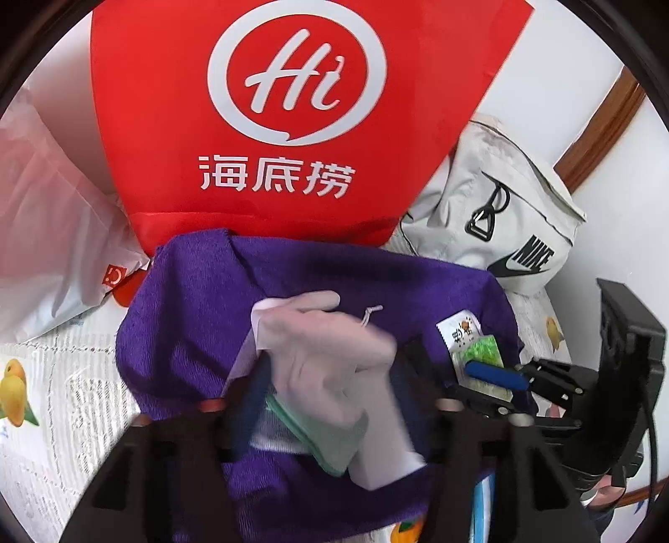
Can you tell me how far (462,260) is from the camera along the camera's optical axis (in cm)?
25.4

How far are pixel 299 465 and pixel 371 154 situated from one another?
0.667ft

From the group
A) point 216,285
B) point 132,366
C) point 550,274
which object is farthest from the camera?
point 550,274

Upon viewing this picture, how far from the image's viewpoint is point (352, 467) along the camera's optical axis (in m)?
0.133

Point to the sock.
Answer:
[322,364]

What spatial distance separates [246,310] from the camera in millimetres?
181

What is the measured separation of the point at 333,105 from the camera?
10.5 cm

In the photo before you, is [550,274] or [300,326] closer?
[300,326]

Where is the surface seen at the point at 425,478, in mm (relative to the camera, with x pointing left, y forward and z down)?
(-78, 158, 153)

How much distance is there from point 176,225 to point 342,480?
0.721ft

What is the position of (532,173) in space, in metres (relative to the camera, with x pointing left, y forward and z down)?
(-0.218, 0.192, -0.126)

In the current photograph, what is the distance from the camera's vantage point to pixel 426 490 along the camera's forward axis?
0.496 ft

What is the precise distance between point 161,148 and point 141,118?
0.076ft

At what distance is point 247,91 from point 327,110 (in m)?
0.042

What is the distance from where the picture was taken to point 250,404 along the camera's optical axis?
84 mm

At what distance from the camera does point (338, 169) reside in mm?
146

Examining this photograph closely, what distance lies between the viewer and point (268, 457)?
0.449 feet

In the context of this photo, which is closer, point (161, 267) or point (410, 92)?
point (410, 92)
